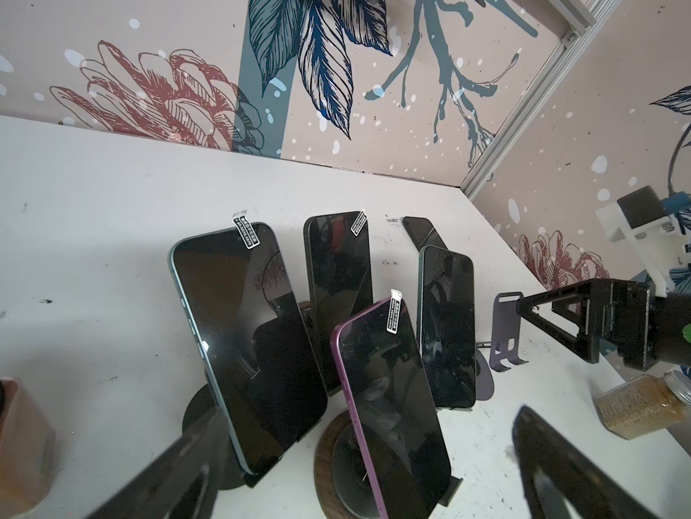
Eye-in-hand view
Q1. How far to the left or right of where the gripper is pointing is the purple-edged phone located at (377, 357)? I need it in cm. Answer in JSON. Use signs: + is right.
A1. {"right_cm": 0.8}

Q2. How far ahead, along the approach direction, is the purple-edged phone located at (377, 357) from the gripper fingers? I need it in cm. Answer in JSON.
A2. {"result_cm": 8.6}

